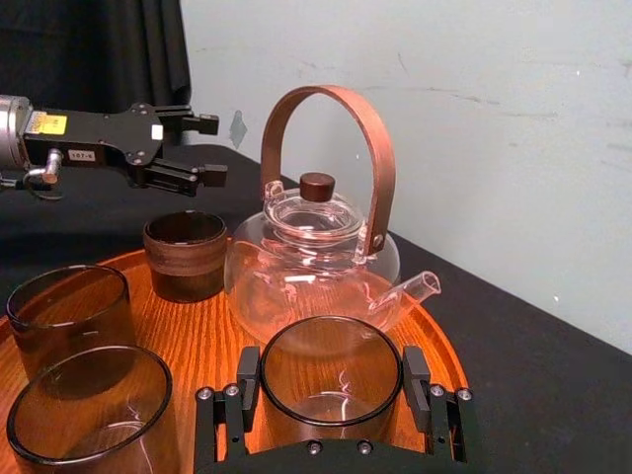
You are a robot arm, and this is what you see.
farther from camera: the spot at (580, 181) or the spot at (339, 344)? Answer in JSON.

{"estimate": "spot at (580, 181)"}

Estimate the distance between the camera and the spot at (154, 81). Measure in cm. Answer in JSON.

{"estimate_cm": 93.7}

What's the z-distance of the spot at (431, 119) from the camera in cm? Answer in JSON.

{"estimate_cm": 44.3}

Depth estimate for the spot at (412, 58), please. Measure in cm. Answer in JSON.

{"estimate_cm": 44.5}

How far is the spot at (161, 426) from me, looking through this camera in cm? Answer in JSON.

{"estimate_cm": 16.9}

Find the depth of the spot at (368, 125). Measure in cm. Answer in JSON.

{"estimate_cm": 23.9}

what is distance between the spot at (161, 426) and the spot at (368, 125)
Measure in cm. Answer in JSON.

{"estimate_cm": 19.5}

